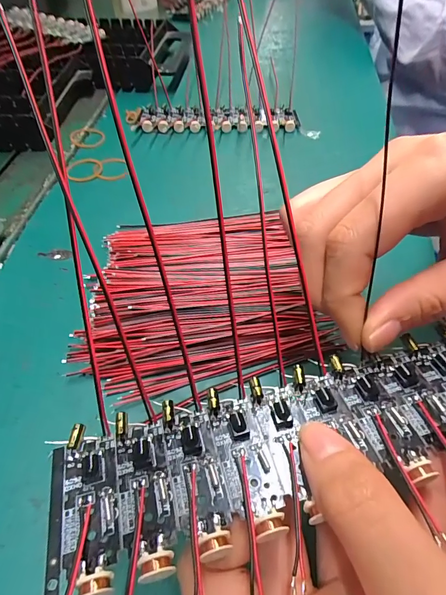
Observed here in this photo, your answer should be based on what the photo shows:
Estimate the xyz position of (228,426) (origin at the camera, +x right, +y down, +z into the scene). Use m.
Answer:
(0.002, 0.044, 0.121)

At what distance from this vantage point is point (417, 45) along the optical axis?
18.74 inches

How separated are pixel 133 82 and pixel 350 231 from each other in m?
0.38

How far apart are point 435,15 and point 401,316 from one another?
540 millimetres

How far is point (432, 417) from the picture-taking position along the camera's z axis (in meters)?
0.12

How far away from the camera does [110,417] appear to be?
7.18 inches

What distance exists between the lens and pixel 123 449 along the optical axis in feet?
0.38

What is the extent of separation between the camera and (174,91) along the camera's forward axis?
419 millimetres

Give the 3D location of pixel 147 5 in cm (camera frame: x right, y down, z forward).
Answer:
(-10.4, -40.5, 50.0)

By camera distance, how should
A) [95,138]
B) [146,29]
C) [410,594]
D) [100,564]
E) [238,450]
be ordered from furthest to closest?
[146,29] > [95,138] > [238,450] > [100,564] > [410,594]

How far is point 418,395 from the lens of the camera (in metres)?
0.12

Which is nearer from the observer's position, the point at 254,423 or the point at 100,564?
the point at 100,564

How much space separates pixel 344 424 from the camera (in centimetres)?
12.0

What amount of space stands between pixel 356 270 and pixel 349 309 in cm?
1.4

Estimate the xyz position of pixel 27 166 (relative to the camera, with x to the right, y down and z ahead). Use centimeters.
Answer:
(-17.3, -11.6, 31.9)

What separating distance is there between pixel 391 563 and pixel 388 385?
0.209 feet

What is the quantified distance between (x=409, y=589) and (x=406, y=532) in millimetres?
11

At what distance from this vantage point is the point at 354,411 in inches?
4.84

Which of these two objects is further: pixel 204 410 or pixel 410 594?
pixel 204 410

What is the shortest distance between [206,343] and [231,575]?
0.12 metres

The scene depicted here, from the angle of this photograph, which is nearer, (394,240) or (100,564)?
(100,564)

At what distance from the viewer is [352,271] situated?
0.407 ft

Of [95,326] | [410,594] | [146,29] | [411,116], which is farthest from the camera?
[411,116]
